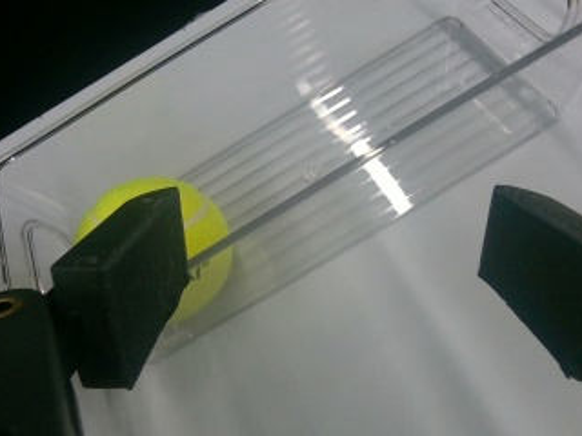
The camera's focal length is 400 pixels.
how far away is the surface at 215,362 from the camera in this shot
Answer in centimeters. 19.9
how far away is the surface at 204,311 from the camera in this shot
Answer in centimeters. 20.8
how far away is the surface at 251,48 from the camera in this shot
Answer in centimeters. 27.6
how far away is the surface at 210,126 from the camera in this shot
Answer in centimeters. 25.6
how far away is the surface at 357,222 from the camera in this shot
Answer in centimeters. 20.5
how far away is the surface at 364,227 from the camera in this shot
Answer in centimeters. 20.3
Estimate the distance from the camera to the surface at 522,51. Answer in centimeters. 21.7
